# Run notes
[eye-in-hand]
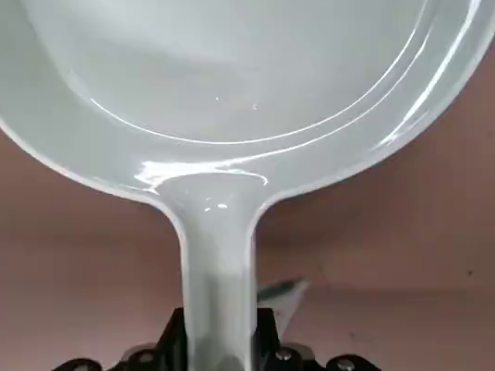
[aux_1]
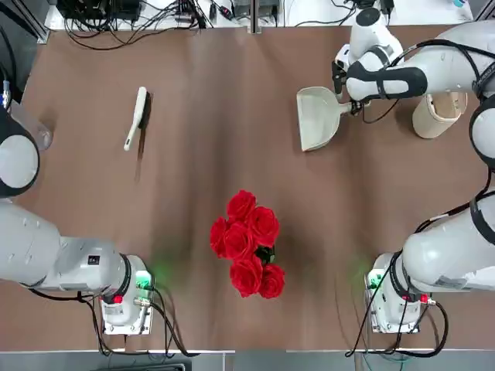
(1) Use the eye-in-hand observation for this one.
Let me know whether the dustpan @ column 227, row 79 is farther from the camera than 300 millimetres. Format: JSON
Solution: {"result": false}
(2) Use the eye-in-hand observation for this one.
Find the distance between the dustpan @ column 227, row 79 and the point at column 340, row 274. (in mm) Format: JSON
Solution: {"result_mm": 170}
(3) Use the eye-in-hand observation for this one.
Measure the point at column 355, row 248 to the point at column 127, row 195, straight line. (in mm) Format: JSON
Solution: {"result_mm": 178}
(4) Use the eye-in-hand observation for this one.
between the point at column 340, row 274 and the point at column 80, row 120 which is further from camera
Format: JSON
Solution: {"result": "point at column 340, row 274"}
